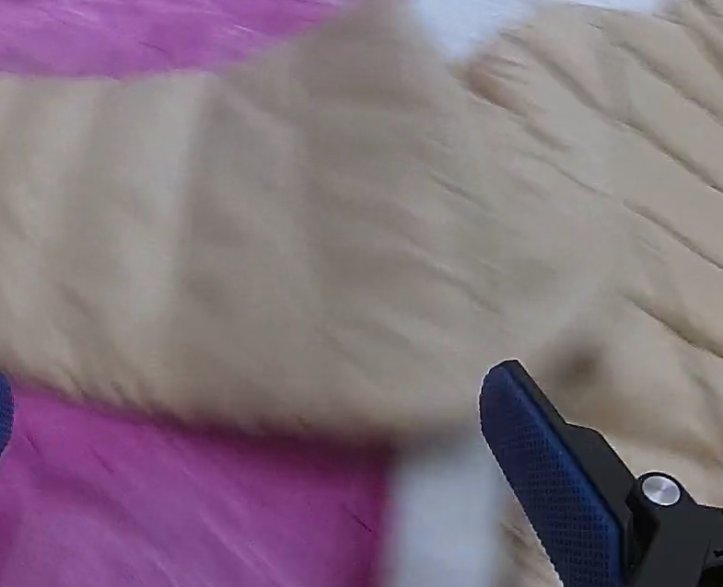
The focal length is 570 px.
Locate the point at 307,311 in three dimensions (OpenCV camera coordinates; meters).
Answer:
(-0.015, 0.005, 0.156)

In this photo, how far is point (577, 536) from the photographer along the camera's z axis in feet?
0.255

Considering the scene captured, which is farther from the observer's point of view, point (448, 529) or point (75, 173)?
point (75, 173)

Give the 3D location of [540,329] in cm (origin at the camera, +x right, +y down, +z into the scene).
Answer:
(5.2, 1.1, 15.9)

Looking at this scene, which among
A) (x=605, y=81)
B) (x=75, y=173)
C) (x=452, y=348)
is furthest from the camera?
(x=605, y=81)

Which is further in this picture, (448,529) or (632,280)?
(632,280)

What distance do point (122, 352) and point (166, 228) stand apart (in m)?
0.048

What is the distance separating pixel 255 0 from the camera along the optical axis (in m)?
0.274

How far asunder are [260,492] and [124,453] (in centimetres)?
4.5

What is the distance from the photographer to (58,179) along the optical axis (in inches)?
7.65

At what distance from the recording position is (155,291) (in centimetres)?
17.9

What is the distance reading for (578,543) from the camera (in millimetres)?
77

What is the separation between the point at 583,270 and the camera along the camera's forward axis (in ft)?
0.576

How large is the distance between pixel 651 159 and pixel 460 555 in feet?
0.602

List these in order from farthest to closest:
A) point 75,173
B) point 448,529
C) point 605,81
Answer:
point 605,81
point 75,173
point 448,529

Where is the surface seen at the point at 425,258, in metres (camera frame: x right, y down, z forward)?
(0.018, -0.009, 0.158)

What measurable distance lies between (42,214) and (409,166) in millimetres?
134

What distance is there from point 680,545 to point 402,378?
3.63 inches

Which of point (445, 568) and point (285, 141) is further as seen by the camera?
point (285, 141)

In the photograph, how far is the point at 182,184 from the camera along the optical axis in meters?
0.199

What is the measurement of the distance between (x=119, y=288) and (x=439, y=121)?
4.67 inches

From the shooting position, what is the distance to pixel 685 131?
24.4cm

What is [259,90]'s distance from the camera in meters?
0.206
